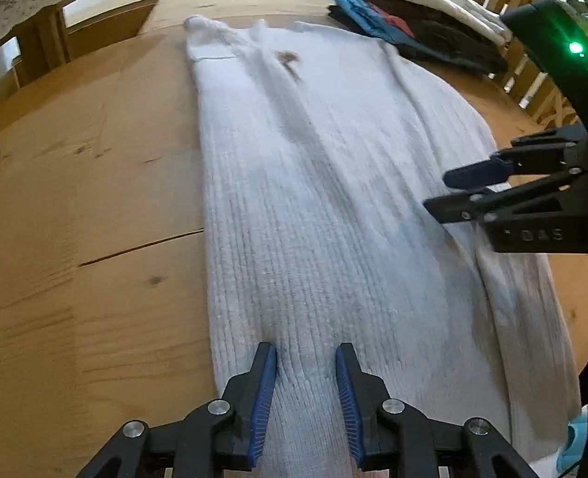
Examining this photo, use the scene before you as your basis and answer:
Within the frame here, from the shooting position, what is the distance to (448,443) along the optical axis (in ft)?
0.185

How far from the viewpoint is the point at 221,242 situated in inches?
5.49

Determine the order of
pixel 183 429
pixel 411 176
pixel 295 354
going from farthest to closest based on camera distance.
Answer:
pixel 411 176
pixel 295 354
pixel 183 429

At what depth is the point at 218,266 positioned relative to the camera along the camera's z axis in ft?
0.441

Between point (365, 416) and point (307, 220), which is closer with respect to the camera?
point (365, 416)

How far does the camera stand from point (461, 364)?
122 mm

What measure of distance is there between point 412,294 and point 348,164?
3.39 inches

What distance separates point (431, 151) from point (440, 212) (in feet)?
0.200

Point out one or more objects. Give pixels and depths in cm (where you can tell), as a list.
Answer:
- wooden table [75,240]
- white ribbed knit sweater [333,221]: 15.1 cm

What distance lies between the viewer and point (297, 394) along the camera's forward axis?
0.111 m

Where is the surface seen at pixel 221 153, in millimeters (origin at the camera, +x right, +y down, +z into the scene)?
(-44, -53, 167)

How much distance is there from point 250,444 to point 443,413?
0.340 feet

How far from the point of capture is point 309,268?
0.445ft

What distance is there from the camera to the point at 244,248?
0.138m

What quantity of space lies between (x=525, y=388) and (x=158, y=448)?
0.608ft

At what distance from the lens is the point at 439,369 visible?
121 mm

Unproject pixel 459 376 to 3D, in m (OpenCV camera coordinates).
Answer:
(0.086, 0.069, 0.119)

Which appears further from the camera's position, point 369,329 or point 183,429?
point 369,329
